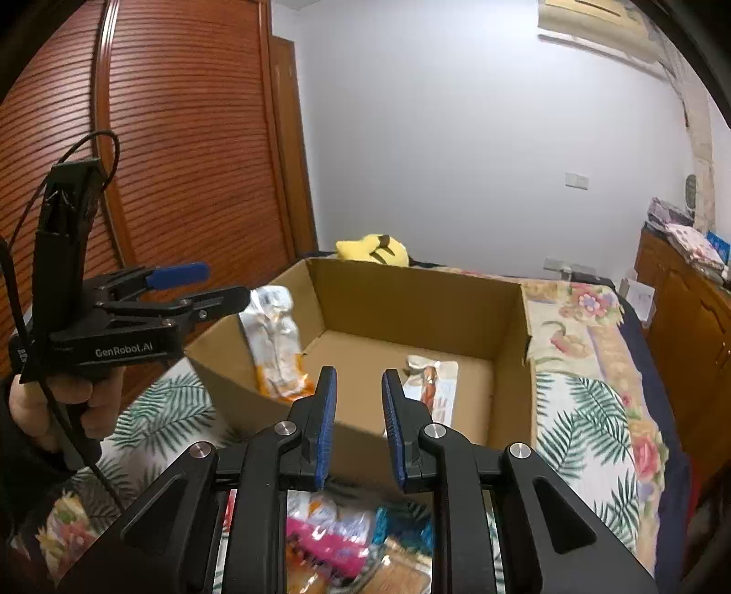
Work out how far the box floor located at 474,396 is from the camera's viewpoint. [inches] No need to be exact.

12

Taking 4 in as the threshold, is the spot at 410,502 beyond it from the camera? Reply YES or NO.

YES

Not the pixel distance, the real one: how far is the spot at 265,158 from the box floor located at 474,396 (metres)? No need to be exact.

1.08

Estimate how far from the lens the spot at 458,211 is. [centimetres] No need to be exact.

175

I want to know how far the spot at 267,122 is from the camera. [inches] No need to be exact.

36

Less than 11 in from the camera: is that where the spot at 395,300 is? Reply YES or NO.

NO

